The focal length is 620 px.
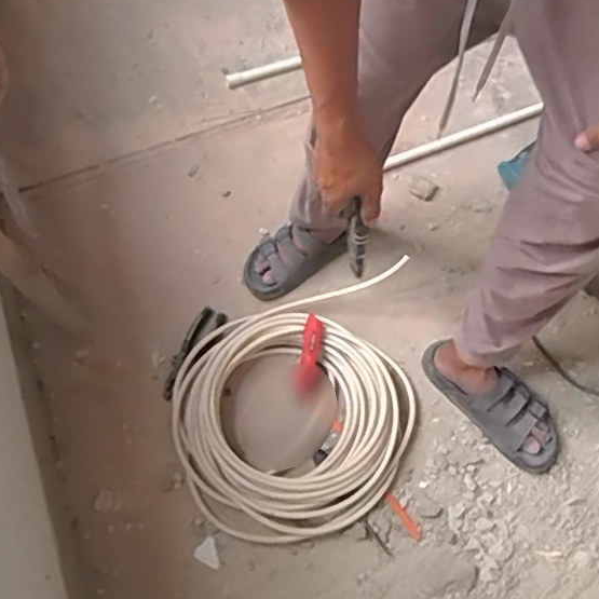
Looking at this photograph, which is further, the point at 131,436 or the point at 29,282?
the point at 29,282

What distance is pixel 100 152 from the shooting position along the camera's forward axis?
137.8 centimetres

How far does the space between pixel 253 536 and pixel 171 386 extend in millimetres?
299

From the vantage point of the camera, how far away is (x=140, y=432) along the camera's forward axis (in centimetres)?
109.9

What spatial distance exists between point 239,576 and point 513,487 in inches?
19.17

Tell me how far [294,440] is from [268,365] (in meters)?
0.147

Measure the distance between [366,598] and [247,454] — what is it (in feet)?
1.000

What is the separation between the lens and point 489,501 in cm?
104.3

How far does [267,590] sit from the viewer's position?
3.273ft

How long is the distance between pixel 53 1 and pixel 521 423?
146.7 centimetres

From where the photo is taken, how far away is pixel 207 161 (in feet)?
4.456

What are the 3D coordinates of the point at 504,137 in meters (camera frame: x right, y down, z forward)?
(0.447, -0.353, 1.345)

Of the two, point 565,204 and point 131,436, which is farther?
point 131,436

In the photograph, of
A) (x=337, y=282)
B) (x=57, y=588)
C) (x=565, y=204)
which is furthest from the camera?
(x=337, y=282)

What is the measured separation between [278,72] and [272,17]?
0.182 m

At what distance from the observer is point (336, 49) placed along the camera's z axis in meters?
0.510

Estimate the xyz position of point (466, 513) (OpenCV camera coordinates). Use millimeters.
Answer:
(282, 360, 1034)

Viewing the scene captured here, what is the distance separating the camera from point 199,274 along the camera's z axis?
124.5cm

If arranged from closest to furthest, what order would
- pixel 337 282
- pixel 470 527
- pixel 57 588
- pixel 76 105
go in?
1. pixel 57 588
2. pixel 470 527
3. pixel 337 282
4. pixel 76 105

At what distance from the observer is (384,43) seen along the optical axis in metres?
0.682

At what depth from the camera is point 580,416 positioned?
110.4cm

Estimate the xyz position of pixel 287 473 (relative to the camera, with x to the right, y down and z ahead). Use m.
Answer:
(-0.021, 0.308, 1.091)

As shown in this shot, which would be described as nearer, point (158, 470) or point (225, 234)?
point (158, 470)
